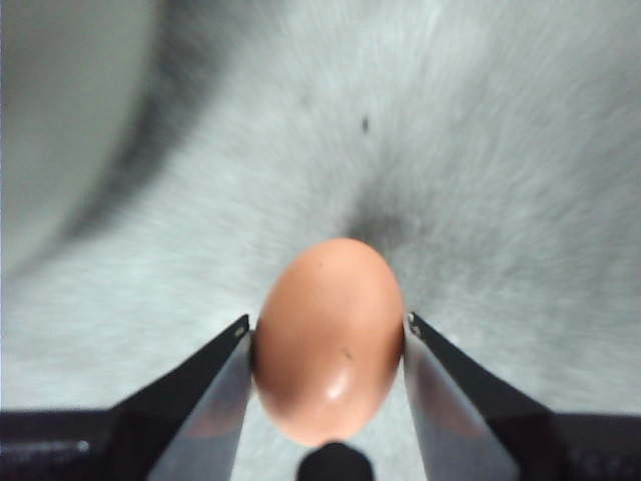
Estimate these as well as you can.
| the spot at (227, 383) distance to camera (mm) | 102 |
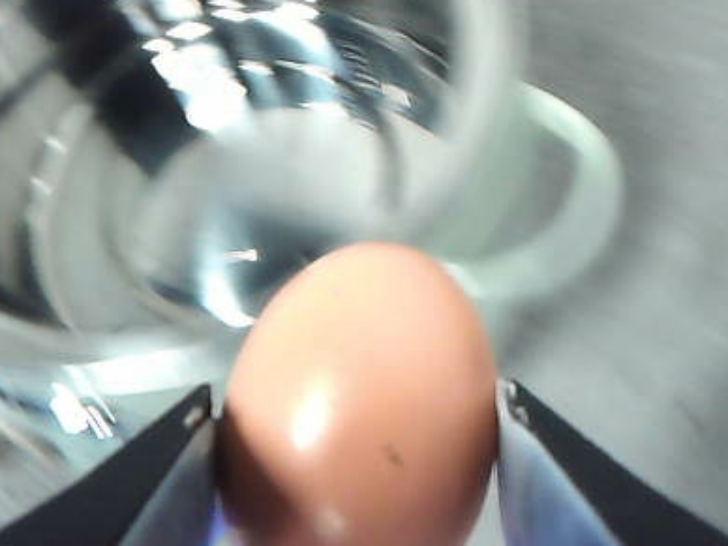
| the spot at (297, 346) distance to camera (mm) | 118 |
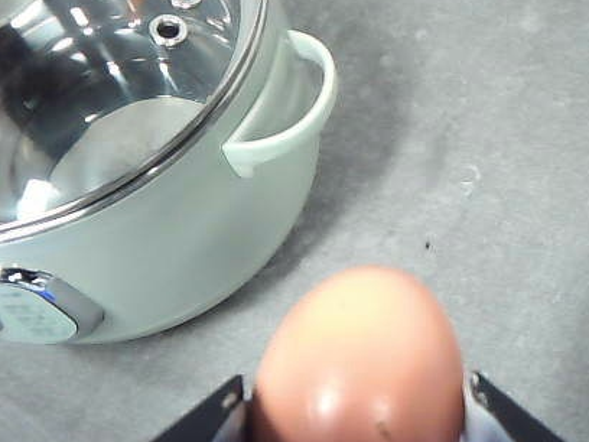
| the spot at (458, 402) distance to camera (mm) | 118 |
